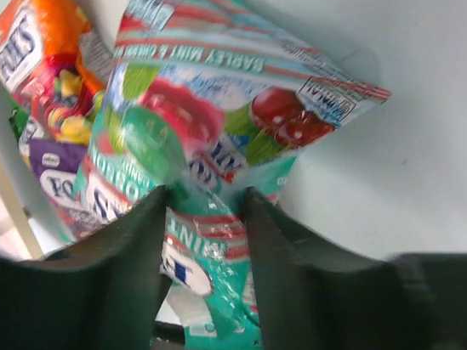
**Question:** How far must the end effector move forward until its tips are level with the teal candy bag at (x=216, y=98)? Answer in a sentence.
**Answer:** The gripper's remaining advance to be level with the teal candy bag at (x=216, y=98) is 0.017 metres.

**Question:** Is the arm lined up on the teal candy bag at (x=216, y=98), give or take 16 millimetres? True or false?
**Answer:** false

